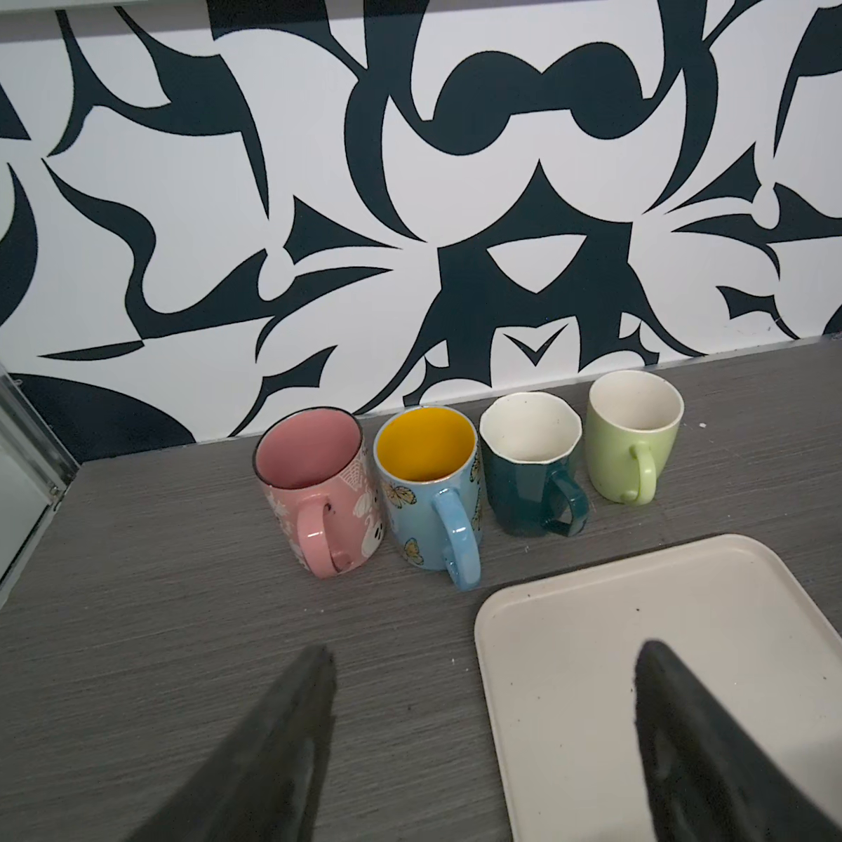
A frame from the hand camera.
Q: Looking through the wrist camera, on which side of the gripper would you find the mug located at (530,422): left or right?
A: Right
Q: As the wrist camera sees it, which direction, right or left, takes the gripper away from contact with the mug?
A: Left
